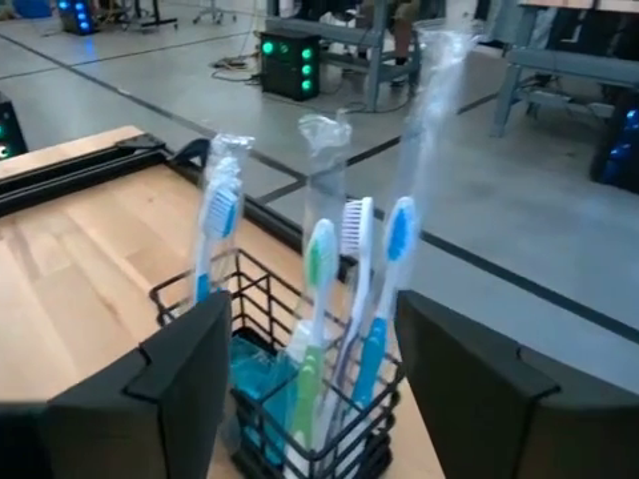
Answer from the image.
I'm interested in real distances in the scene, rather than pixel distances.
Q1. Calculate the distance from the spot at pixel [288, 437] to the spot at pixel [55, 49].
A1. 234.9 in

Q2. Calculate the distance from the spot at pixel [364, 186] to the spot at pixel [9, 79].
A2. 149.7 in

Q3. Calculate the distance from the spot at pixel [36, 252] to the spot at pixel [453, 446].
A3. 20.3 in

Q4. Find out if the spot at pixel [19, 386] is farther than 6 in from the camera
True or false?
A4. True

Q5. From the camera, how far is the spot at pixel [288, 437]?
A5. 8.3 in

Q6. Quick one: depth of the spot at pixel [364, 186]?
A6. 93.1 in

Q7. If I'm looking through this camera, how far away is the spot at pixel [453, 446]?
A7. 3.3 in

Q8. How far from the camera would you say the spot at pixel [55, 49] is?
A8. 187.1 in

